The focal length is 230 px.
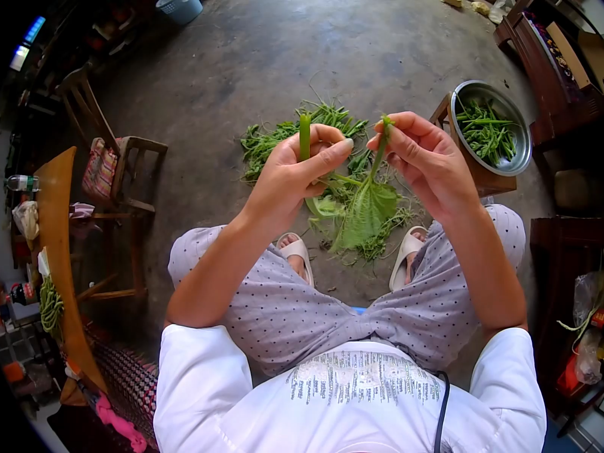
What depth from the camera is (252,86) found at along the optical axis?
2.803 feet

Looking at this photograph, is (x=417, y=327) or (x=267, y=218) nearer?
(x=267, y=218)

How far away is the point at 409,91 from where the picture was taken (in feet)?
2.449

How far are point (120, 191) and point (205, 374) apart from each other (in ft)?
2.841

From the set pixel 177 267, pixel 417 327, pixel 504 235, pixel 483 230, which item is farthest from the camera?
pixel 417 327

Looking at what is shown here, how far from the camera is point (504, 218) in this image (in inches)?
9.74

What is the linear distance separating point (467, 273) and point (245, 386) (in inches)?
12.22

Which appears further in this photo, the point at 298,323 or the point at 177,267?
the point at 298,323

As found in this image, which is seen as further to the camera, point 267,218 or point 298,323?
point 298,323

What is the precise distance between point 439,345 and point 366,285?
0.461 metres

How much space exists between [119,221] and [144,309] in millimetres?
503

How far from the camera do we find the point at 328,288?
809 millimetres

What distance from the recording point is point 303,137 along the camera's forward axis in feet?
0.654

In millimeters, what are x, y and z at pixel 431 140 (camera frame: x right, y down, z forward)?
(122, -84, 188)

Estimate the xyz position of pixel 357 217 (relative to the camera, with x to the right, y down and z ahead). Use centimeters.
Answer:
(4.7, -0.8, 19.6)

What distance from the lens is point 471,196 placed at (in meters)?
0.171

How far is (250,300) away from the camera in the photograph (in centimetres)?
37.0

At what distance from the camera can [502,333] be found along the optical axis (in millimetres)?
201

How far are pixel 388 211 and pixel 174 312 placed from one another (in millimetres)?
291

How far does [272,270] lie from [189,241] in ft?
0.577

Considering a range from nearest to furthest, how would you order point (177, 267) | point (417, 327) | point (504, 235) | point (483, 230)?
point (483, 230) < point (504, 235) < point (177, 267) < point (417, 327)

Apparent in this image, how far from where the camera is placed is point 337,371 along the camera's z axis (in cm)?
25.6

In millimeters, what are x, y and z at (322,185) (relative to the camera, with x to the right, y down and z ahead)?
(21, -43, 240)
